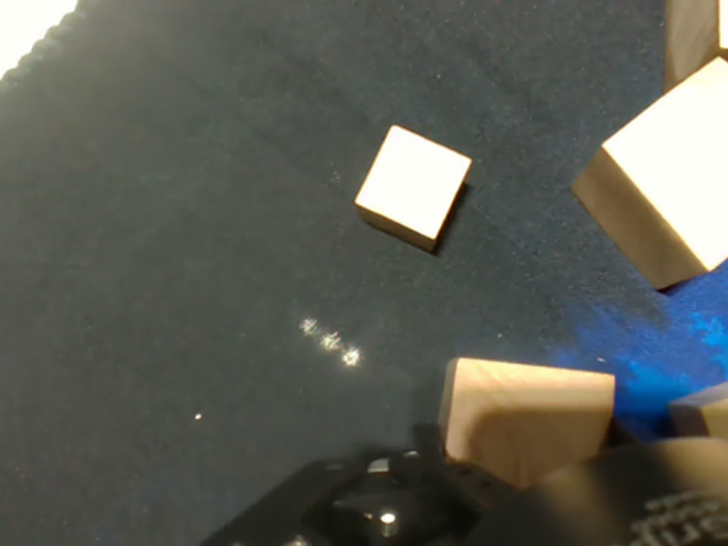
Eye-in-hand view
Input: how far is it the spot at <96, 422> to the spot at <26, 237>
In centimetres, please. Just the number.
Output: 7.4
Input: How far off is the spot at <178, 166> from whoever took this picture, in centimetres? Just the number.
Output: 26.5
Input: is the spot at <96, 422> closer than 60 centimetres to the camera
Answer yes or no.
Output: yes
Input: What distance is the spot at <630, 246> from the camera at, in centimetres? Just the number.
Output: 24.1
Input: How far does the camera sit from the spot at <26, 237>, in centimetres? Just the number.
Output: 26.6
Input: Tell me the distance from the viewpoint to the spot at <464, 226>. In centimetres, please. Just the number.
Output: 25.5
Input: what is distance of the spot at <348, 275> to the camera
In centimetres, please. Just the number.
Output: 25.6
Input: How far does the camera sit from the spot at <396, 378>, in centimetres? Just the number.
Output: 25.0
